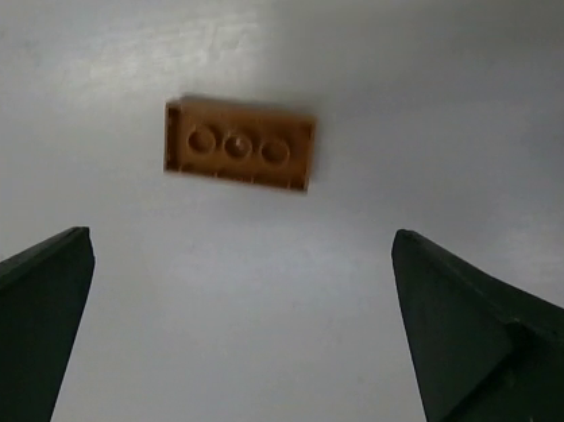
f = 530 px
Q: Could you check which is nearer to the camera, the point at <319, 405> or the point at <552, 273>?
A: The point at <552, 273>
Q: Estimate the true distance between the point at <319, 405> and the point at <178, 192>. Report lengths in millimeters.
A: 132 millimeters
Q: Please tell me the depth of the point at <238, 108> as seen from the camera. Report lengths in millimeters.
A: 220 millimeters
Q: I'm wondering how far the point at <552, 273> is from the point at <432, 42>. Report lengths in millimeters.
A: 113 millimeters
